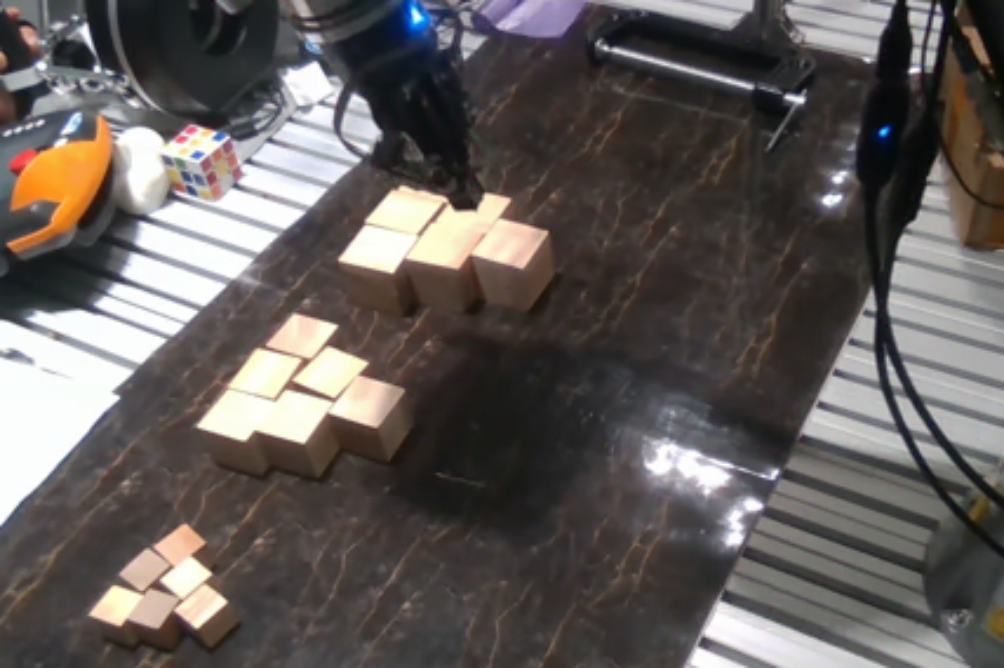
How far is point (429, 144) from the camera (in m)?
0.783
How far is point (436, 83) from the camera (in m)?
0.771
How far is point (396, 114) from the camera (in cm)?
74.2
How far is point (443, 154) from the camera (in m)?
0.793
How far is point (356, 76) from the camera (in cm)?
72.4
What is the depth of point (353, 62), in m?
0.715
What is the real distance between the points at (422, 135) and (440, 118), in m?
0.035
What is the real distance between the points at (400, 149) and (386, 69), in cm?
5.4
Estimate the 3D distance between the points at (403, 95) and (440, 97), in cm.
3.9
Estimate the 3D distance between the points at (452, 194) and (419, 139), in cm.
5.6
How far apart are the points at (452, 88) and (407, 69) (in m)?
0.090
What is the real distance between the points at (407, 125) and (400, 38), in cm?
6.4
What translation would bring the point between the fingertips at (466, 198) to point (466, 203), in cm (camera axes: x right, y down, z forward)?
0.2, 0.6, -1.4
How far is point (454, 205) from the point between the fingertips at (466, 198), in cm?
1.9
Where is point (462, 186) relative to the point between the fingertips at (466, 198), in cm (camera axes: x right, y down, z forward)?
0.0, -0.4, -2.5
